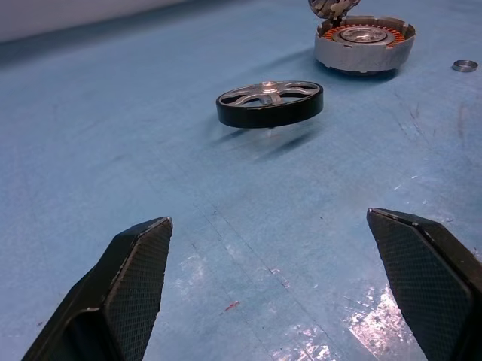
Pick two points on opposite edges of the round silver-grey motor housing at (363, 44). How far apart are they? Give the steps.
True size ≈ 9.1 cm
Edges: (316, 41), (411, 48)
Size in the image = √((411 - 316)² + (48 - 41)²) = 95 px
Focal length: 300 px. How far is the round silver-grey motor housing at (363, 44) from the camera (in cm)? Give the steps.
Depth = focal length · true size / size in the image = 300 · 9.1 / 95 = 28.7 cm
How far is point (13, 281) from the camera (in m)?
0.165
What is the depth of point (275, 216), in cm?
18.6
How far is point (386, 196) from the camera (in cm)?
19.1
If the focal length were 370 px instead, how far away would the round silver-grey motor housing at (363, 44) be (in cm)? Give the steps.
Depth = focal length · true size / size in the image = 370 · 9.1 / 95 = 35.4 cm
